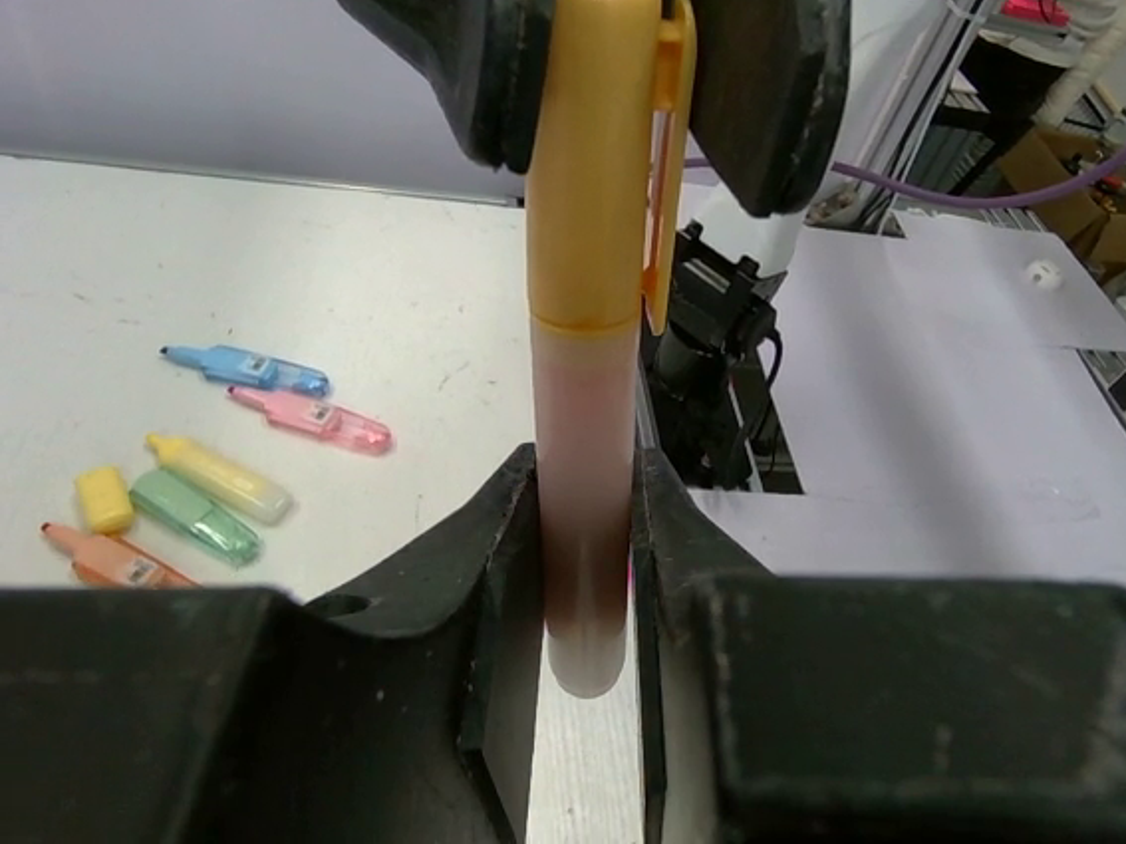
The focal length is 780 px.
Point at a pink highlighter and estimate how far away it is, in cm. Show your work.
Position in the image: (292, 412)
Edges: (228, 391), (391, 442)
Span in the image = √((391 - 228)² + (442 - 391)²) = 171 px
Actual span ≈ 11.8 cm
Depth = focal length × actual span / span in the image = 780 × 11.8 / 171 = 53.8 cm
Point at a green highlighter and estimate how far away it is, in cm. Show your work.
Position in the image: (161, 495)
Edges: (138, 480), (257, 555)
Span in the image = √((257 - 138)² + (555 - 480)²) = 141 px
Actual span ≈ 8.7 cm
Depth = focal length × actual span / span in the image = 780 × 8.7 / 141 = 48.1 cm
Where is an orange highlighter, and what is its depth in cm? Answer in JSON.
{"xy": [624, 58], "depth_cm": 7.9}
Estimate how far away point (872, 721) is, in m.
0.031
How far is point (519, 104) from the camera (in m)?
0.074
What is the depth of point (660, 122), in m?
0.092
